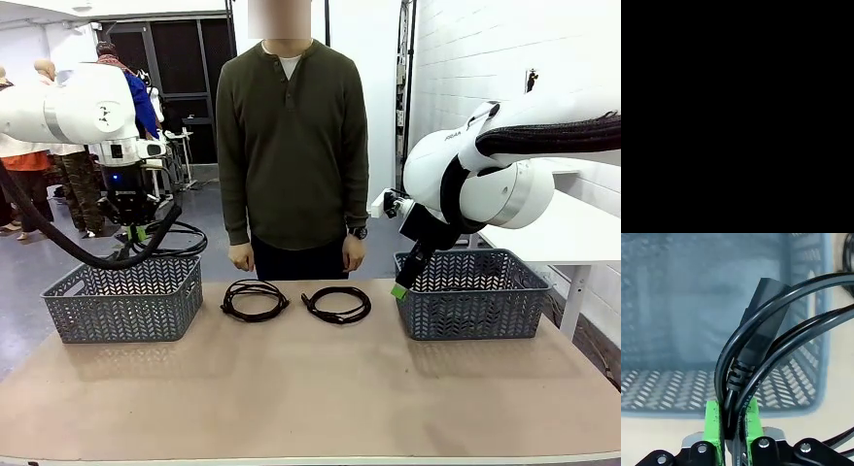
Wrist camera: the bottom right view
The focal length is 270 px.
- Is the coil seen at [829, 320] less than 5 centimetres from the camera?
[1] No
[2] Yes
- 1
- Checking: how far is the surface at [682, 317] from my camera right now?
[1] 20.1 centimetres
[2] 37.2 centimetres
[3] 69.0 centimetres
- 2
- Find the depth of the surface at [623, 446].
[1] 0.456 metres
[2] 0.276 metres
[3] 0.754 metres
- 1
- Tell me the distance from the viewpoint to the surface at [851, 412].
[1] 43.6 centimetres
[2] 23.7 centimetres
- 1
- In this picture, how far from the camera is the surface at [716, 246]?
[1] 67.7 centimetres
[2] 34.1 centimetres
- 2
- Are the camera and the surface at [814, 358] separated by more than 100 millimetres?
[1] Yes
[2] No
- 1
